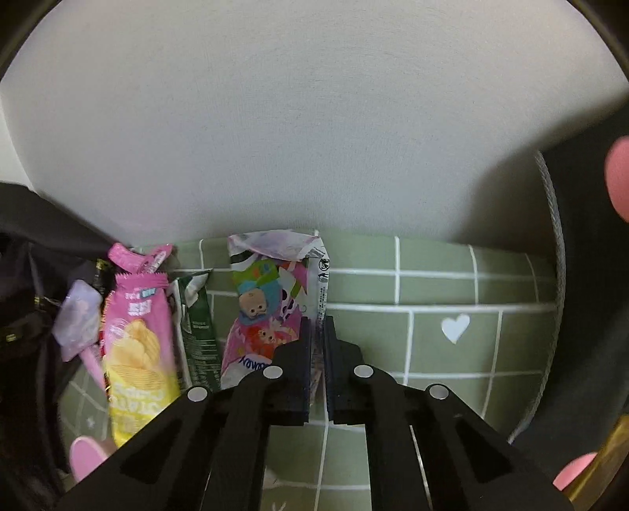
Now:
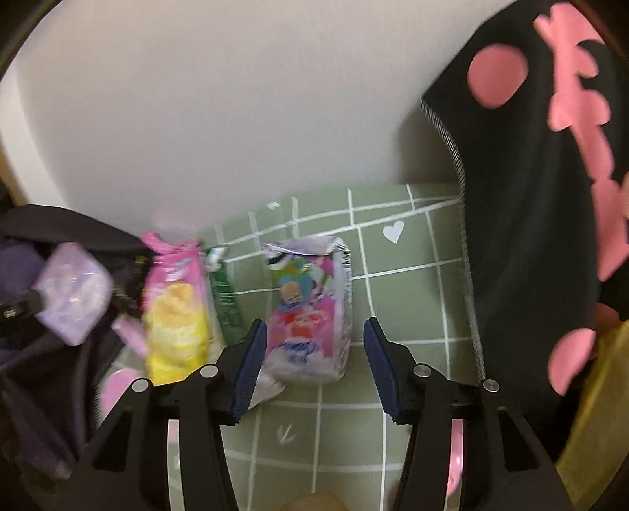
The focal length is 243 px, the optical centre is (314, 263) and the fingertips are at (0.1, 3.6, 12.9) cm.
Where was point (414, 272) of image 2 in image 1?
[465, 381]
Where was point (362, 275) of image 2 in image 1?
[401, 373]
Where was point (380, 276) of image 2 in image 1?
[422, 378]
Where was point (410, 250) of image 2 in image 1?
[469, 355]
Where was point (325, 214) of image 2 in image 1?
[360, 270]
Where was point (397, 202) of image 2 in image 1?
[457, 274]
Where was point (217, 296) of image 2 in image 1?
[192, 346]
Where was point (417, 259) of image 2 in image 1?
[474, 366]
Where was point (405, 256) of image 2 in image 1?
[462, 361]
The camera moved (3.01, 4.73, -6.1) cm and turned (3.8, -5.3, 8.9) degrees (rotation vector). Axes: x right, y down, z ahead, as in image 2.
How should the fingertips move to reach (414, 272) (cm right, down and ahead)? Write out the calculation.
Match in image 1: (465, 381)
Lens distortion: too large to triangulate
Depth ≈ 14.6 cm
Right of the camera ≈ 6.4 cm
Down from the camera ≈ 0.6 cm
From the fingertips = (right, down, depth) − fingertips = (6.4, 0.6, 14.6) − (0.1, 3.6, 12.9) = (6.3, -3.0, 1.7) cm
Would closing now pinch that exact spot? no
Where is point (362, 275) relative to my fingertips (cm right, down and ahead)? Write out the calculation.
Match in image 1: (401, 373)
Lens distortion: too large to triangulate
Depth ≈ 16.5 cm
Right of the camera = (x − centre x) × depth ÷ focal length = (362 − 314) × 16.5 ÷ 243 = 3.3 cm
Down from the camera = (y − centre y) × depth ÷ focal length = (275 − 263) × 16.5 ÷ 243 = 0.8 cm
From the fingertips = (right, down, depth) − fingertips = (3.3, 0.8, 16.5) − (0.1, 3.6, 12.9) = (3.2, -2.8, 3.6) cm
Would closing now pinch that exact spot? no
